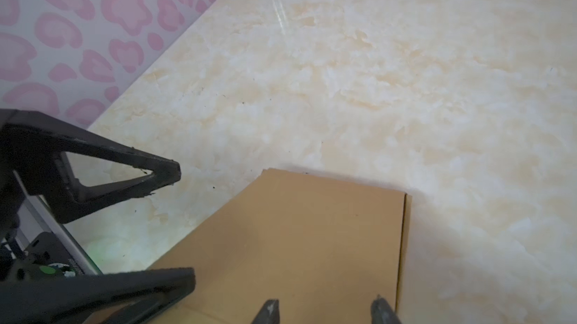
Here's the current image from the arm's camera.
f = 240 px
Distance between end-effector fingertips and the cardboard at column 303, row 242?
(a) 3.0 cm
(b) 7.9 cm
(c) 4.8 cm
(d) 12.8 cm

(b) 7.9 cm

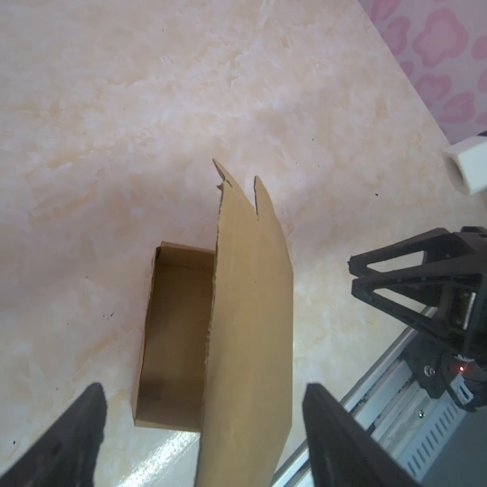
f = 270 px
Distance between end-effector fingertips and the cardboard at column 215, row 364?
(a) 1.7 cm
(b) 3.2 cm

(a) 1.7 cm

